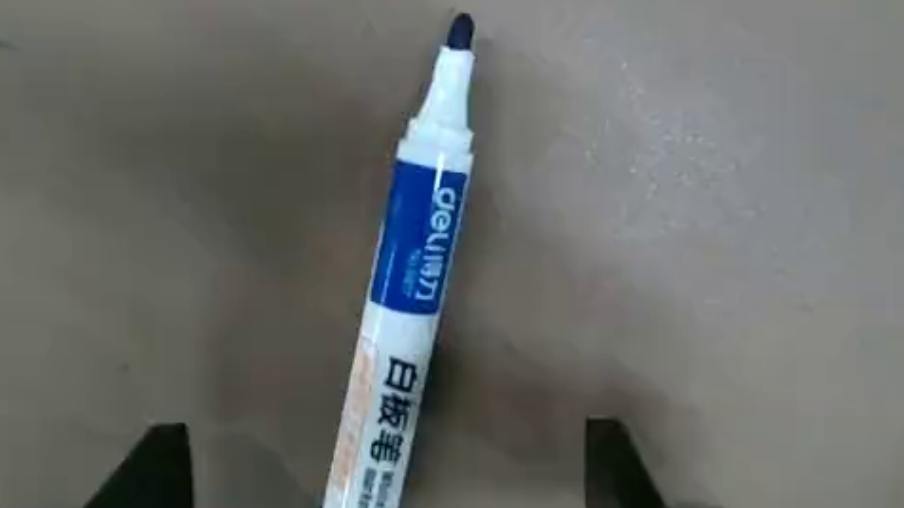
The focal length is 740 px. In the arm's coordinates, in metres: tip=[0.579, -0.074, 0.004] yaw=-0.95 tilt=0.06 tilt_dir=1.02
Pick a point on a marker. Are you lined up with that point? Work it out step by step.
Marker: pixel (404, 325)
Spot straight below the gripper: (394, 432)
Offset right in the image ≈ 0.004 m
Offset up in the image ≈ 0.027 m
Image right, in the arm's axes = (cos(yaw), sin(yaw)) = (cos(-0.95), sin(-0.95)) = (0.582, -0.813)
Image up, in the arm's axes = (-sin(yaw), cos(yaw)) = (0.813, 0.582)
Move = offset right × image right + offset up × image up = 0.004 × (0.582, -0.813) + 0.027 × (0.813, 0.582) = (0.024, 0.012) m
Target = tip + move = (0.579, -0.074) + (0.024, 0.012) = (0.603, -0.062) m
Length of the move = √(0.024² + 0.012²) = 0.027 m
Lined up (within 0.02 m)? 0.027 ≥ 0.02, so no
